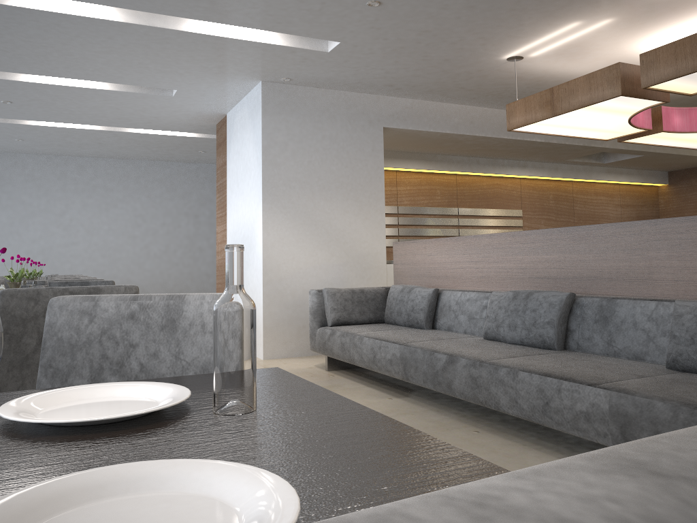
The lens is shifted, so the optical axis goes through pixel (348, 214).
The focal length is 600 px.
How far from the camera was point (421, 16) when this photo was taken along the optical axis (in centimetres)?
413

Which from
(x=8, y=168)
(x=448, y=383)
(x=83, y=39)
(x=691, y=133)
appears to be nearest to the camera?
(x=448, y=383)

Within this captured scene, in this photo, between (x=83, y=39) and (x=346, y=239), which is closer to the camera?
(x=83, y=39)

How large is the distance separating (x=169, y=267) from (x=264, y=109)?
4.75 m

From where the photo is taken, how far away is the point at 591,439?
228 centimetres

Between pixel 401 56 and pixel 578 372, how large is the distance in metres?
3.13

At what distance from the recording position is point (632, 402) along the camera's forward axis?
2107 millimetres

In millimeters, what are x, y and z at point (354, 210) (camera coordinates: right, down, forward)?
(62, -32, 5777)

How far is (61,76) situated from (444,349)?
4.11 meters

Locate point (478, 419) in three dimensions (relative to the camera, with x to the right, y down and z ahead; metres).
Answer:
(0.67, 1.06, 3.12)

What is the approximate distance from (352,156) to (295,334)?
176cm

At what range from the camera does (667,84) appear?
3777 mm

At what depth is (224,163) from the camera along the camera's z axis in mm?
6700

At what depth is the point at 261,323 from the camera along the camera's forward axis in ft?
17.5

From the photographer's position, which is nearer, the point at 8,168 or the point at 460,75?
the point at 460,75

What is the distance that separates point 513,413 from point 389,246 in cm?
474

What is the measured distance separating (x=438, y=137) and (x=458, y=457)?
6.18 meters

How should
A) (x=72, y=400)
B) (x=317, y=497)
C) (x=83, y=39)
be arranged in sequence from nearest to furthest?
(x=317, y=497), (x=72, y=400), (x=83, y=39)

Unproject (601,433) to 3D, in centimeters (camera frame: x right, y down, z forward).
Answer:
(93, 81, 222)

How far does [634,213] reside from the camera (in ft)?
30.4

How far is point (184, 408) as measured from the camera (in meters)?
0.74

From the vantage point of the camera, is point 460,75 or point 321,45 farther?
point 460,75

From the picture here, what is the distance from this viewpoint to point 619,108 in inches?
172
